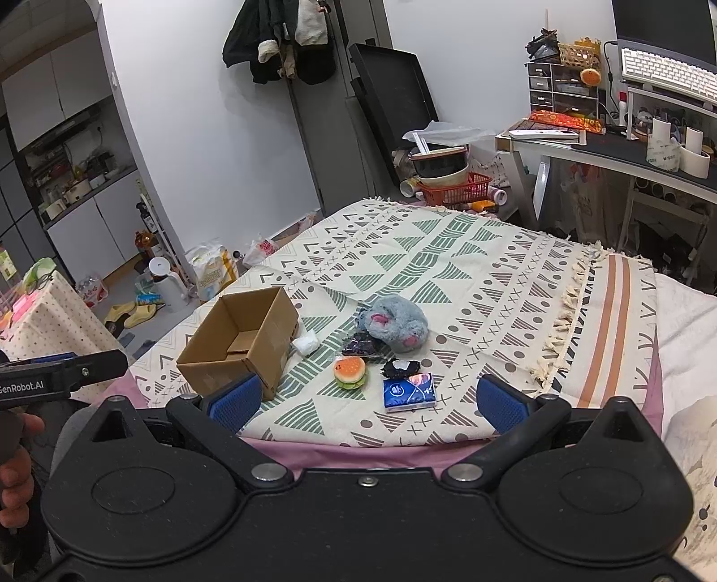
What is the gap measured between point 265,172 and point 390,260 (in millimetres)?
1321

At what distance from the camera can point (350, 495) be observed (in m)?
0.051

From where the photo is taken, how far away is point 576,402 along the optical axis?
14.61 inches

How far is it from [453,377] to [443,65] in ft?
3.833

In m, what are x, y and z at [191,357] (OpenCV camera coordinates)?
(-0.315, 0.112, 0.531)

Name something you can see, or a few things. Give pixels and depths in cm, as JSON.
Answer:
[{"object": "dark packet", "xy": [361, 346], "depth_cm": 52.7}, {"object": "blue tissue pack", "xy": [409, 393], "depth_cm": 45.0}]

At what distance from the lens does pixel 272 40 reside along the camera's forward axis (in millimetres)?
1113

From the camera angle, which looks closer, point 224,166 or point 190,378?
point 190,378

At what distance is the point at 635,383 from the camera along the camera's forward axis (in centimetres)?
35.0

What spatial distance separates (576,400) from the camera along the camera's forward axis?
37.4 centimetres

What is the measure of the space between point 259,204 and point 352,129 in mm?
667

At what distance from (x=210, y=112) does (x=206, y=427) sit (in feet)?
5.888

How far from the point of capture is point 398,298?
1.731ft

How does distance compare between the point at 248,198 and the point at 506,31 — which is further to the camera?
the point at 248,198

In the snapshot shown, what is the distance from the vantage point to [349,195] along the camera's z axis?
6.239 feet

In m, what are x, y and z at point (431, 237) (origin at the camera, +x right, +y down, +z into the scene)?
(0.154, -0.139, 0.799)

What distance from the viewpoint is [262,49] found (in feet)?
3.716

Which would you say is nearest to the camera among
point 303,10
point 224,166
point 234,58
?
point 303,10
